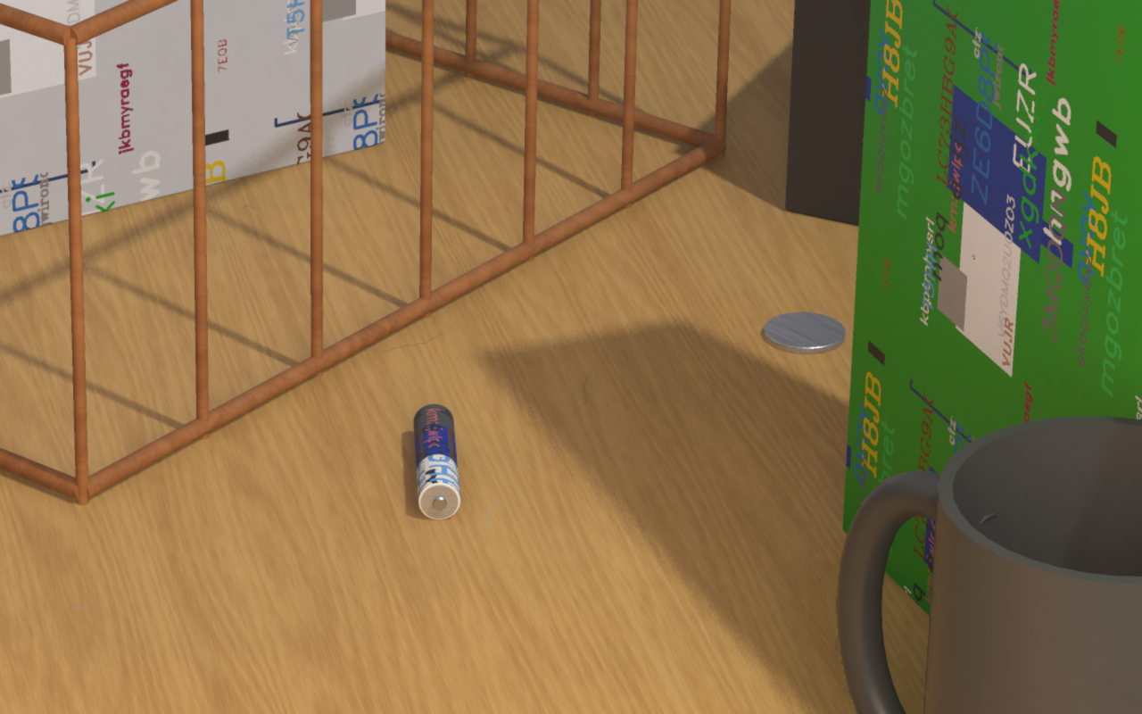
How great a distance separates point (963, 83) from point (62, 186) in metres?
0.34

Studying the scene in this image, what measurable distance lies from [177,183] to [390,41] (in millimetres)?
121

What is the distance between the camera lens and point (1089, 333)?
106.9 centimetres

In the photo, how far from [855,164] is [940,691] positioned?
38.4 centimetres

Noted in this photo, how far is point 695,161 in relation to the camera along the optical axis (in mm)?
1398

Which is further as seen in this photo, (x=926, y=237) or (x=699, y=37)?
(x=699, y=37)

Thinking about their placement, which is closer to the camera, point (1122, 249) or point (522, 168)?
point (1122, 249)

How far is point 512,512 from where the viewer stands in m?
1.21

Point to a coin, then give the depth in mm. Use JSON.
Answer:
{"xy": [804, 333], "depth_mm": 1303}

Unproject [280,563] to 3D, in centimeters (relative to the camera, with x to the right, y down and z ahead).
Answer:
(-7.1, 5.1, 118.7)

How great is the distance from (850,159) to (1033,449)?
0.35m

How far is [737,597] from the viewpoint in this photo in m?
1.18

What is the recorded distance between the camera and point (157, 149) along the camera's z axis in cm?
136.9

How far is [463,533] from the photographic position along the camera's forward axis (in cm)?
120.3

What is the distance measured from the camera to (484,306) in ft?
4.33

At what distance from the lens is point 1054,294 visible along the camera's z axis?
108.1 cm

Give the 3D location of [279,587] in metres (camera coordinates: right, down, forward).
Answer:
(-0.071, 0.056, 1.176)

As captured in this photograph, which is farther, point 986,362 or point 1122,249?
point 986,362
